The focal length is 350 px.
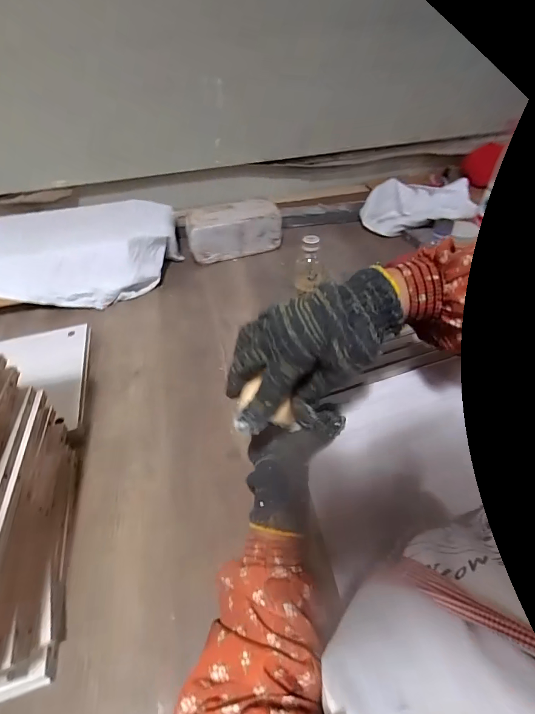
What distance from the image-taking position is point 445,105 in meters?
1.080

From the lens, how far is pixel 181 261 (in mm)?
932

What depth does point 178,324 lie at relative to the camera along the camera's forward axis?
70.1cm

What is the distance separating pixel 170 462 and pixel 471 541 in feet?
1.313

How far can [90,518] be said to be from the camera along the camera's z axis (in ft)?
1.506

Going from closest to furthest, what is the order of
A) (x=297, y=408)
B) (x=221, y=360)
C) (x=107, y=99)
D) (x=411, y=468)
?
(x=297, y=408) → (x=411, y=468) → (x=221, y=360) → (x=107, y=99)

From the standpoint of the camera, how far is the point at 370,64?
0.873 m

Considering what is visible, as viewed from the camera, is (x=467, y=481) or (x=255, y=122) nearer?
(x=467, y=481)

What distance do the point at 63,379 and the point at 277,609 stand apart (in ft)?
1.676

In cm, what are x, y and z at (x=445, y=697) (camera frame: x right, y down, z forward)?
(7.4, 14.2, 14.8)

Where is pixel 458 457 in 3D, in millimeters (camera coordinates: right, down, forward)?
(196, 103, 361)

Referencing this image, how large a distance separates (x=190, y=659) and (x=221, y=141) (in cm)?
120.2

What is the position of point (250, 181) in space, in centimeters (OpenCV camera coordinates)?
(-5.6, -58.4, 118.0)

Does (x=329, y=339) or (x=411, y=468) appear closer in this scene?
(x=329, y=339)

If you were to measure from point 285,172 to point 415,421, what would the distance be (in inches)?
40.90

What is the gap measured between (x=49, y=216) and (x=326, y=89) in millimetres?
790

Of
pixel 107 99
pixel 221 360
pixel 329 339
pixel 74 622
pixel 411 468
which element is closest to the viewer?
pixel 329 339

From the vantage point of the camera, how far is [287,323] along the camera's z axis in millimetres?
267

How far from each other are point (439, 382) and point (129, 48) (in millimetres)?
898

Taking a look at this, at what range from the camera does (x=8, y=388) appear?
0.396 metres

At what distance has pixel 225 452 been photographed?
1.737ft

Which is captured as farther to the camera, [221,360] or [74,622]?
[221,360]

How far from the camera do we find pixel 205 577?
41.2cm
